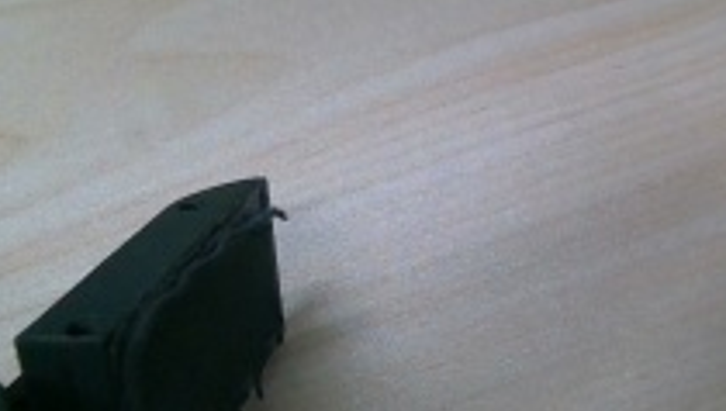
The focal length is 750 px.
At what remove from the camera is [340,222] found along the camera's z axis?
113 millimetres

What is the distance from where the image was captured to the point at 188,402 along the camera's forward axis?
73mm

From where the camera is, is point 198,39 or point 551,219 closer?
point 551,219

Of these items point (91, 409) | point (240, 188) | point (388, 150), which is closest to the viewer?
point (91, 409)

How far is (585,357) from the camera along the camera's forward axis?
0.10 m

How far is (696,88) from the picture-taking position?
11.4 cm

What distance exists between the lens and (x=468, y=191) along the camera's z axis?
11.2cm

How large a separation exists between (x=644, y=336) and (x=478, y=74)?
0.05 metres

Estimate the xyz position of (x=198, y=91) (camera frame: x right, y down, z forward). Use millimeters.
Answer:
(-26, -19, 129)

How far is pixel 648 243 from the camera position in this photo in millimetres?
103

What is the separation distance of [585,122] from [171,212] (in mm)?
63

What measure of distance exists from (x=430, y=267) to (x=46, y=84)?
0.07 m

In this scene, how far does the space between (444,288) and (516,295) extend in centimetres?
1.0

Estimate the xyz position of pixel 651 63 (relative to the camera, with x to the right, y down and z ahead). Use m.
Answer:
(0.048, -0.024, 0.117)

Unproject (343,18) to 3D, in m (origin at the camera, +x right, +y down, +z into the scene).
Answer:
(-0.003, -0.032, 0.131)

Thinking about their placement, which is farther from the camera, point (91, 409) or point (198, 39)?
point (198, 39)

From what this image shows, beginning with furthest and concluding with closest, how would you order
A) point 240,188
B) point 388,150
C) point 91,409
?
point 388,150, point 240,188, point 91,409

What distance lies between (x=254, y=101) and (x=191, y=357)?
6.0 cm

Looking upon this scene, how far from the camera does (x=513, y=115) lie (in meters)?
0.12

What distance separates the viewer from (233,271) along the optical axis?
0.269ft

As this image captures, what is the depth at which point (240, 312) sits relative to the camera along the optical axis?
83 mm

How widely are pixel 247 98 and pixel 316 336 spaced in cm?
4.3
